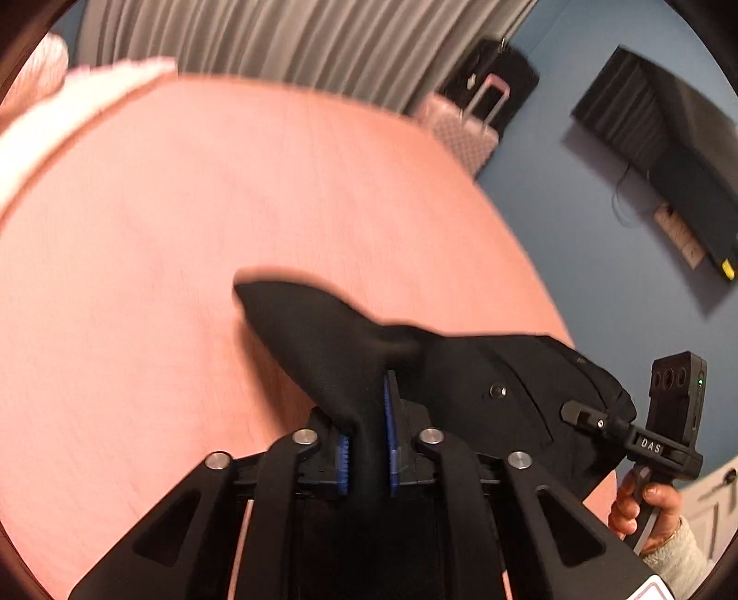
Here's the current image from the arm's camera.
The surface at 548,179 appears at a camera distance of 102 cm.
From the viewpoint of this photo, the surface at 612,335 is 79 cm away.
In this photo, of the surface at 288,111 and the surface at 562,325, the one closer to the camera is the surface at 562,325.
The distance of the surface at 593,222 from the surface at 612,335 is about 45 cm.
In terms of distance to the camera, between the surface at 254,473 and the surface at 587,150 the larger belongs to the surface at 587,150.
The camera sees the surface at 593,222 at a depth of 85 cm.
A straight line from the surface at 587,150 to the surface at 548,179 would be 25 cm long.
